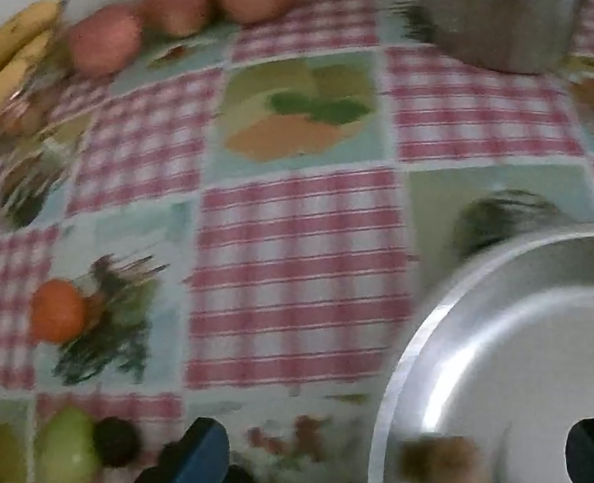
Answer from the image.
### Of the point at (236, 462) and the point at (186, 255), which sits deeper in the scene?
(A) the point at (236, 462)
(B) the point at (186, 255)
(B)

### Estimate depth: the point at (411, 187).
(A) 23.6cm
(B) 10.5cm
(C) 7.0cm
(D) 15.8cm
(A)

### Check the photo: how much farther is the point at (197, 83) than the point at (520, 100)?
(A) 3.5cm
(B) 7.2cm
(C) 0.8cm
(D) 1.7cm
(B)

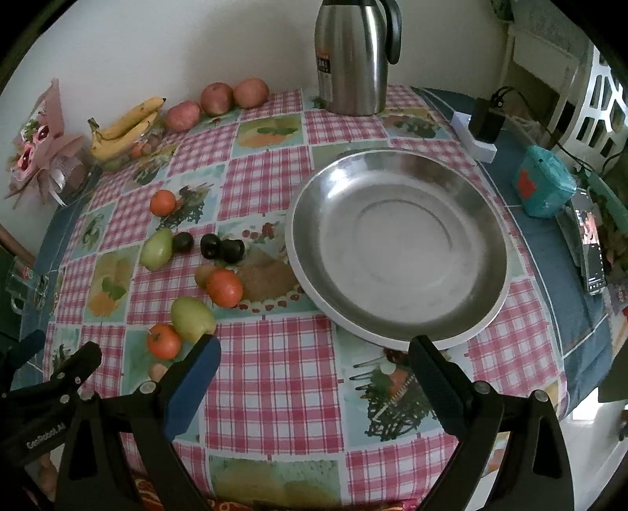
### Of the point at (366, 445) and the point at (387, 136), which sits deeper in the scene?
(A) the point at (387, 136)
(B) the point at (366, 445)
(A)

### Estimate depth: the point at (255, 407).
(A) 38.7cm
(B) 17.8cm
(B)

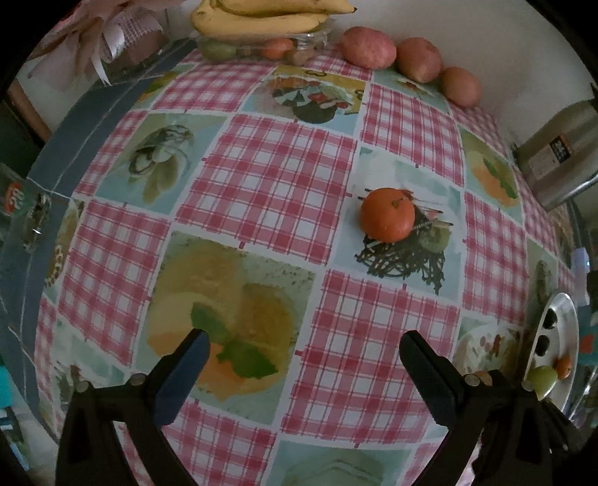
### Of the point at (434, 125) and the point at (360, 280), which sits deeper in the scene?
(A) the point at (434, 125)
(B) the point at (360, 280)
(A)

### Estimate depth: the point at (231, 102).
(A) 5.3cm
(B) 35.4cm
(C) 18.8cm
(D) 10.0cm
(C)

